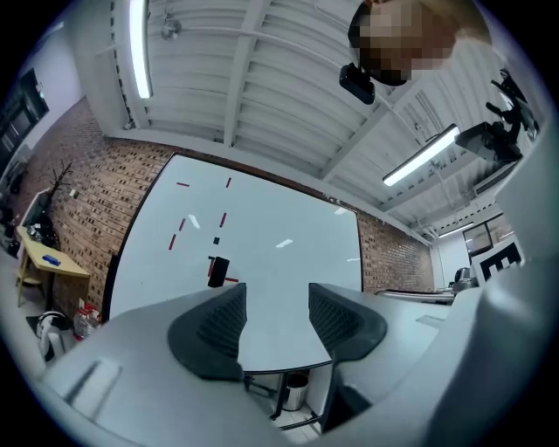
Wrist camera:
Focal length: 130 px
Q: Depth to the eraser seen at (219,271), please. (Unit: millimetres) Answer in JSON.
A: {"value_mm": 445}
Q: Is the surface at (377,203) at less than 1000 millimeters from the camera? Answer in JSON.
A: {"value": false}
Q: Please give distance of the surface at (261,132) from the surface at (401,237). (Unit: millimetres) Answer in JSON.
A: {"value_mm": 3694}
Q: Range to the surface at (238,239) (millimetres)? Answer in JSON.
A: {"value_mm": 520}
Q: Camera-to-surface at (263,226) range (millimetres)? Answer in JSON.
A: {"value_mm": 579}
